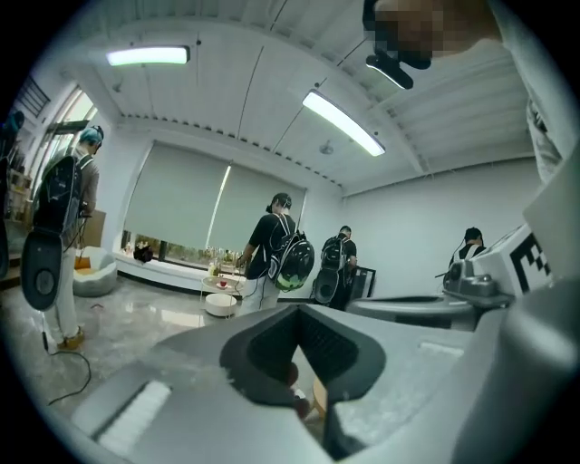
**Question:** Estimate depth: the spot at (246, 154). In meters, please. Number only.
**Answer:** 2.2

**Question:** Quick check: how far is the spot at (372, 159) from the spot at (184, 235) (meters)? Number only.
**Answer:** 3.5

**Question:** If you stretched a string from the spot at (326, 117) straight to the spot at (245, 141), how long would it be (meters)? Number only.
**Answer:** 1.7

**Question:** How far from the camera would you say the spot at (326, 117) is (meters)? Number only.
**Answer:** 1.1

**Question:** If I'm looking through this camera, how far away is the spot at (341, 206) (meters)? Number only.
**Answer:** 3.3

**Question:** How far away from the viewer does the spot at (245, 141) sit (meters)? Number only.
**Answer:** 2.1

